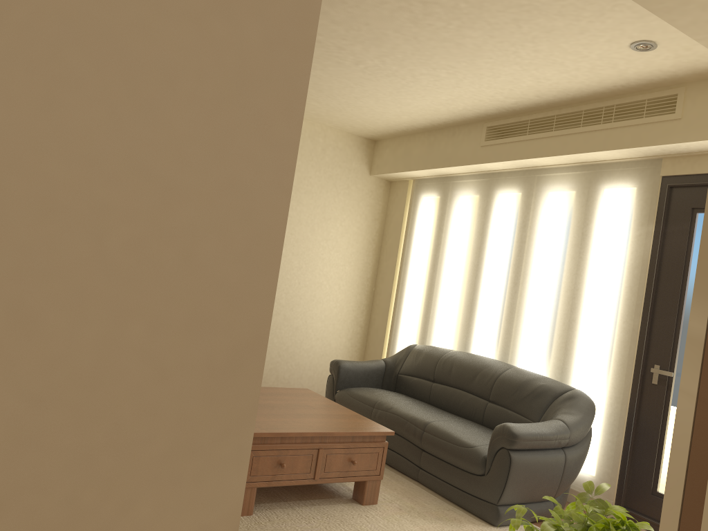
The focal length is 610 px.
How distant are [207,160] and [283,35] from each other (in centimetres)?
14

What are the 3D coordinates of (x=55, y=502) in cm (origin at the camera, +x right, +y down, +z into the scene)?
(-24, 19, 50)

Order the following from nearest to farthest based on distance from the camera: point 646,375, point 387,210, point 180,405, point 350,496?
1. point 180,405
2. point 350,496
3. point 646,375
4. point 387,210

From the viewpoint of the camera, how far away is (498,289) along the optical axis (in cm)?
548

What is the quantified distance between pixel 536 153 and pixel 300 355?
10.7ft

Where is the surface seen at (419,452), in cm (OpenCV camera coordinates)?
(48, 138, 452)

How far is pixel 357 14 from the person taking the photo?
3.72m

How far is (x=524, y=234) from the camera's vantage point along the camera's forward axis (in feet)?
17.4

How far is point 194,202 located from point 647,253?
4.40 meters

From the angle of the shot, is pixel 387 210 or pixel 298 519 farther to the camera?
pixel 387 210

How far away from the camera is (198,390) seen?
56 centimetres

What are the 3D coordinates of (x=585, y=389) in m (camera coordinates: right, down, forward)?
(1.74, 0.93, 4.61)

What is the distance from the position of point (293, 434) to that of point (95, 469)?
3.13 metres

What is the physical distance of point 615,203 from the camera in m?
4.61

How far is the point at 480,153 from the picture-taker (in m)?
5.52

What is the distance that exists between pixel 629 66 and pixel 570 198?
4.30 feet

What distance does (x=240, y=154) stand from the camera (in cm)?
57

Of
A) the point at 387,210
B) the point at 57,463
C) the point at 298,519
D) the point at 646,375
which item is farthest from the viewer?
the point at 387,210

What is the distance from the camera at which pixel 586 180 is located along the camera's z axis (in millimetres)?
4861

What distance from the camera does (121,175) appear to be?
51 cm

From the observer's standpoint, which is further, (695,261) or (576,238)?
(576,238)

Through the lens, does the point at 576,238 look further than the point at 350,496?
Yes

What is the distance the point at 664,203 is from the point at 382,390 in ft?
9.05
